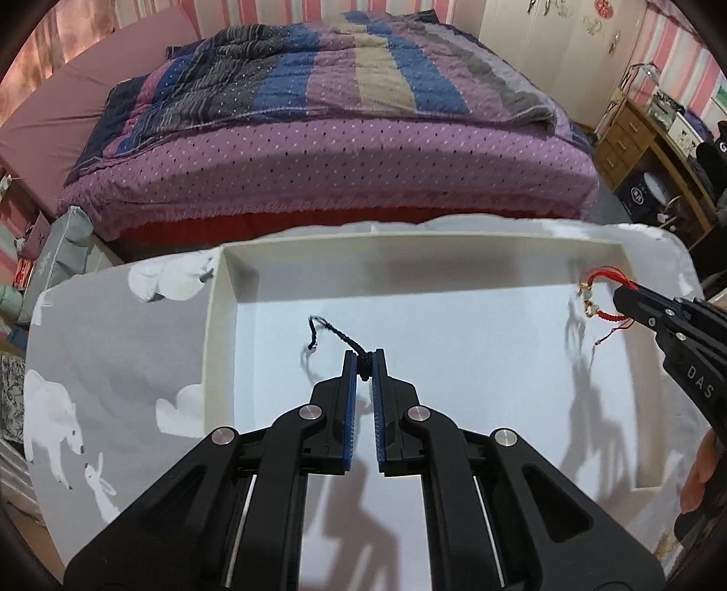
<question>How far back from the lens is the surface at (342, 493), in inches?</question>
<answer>Close to 5.0 inches.</answer>
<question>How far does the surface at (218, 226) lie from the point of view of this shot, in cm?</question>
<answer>Looks like 86.9 centimeters.</answer>
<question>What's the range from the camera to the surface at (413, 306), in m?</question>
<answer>Roughly 0.175 meters from the viewpoint.</answer>
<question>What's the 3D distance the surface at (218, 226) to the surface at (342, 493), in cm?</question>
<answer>They're about 95.2 centimeters apart.</answer>
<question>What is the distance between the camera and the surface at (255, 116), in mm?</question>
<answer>The depth is 662 millimeters.</answer>
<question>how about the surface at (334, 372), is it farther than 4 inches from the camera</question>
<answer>Yes.</answer>
